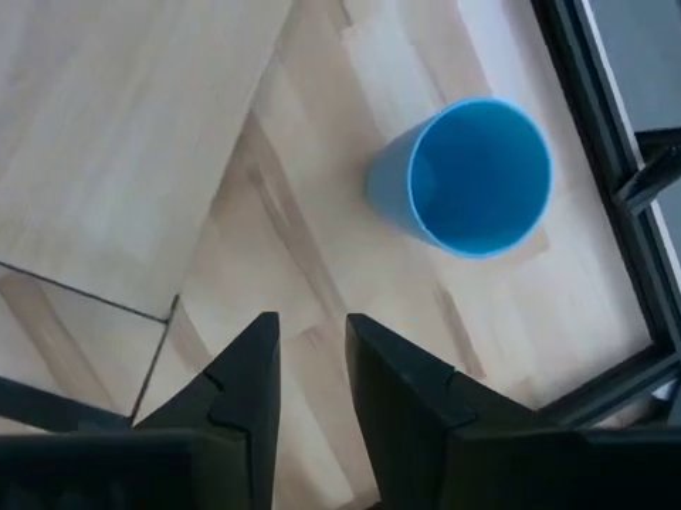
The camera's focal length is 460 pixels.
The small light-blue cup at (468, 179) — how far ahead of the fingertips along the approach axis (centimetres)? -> 19.8 centimetres
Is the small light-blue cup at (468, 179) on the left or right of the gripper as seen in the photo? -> Right
